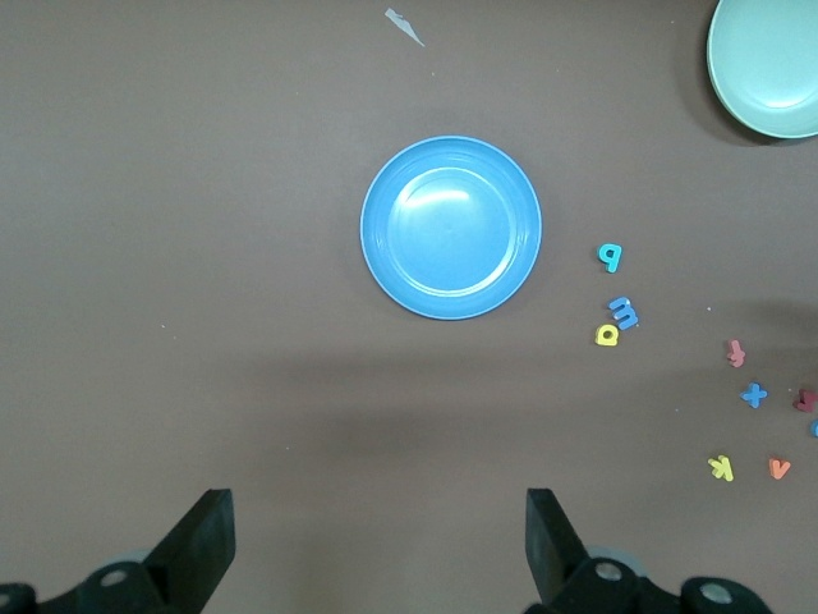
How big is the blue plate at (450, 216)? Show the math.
Physical span ≈ 19.8 cm
Edge pixels: (451, 136), (451, 319)
Span in pixels = 319 − 136 = 183 px
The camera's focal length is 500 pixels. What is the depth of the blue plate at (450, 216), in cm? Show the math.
Distance from the camera = focal length × physical span / span in pixels = 500 × 19.8 / 183 = 54.1 cm
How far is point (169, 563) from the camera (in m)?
0.114
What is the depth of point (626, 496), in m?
0.613
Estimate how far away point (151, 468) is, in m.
0.588
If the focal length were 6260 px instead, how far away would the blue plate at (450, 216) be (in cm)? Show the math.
Distance from the camera = focal length × physical span / span in pixels = 6260 × 19.8 / 183 = 677.3 cm
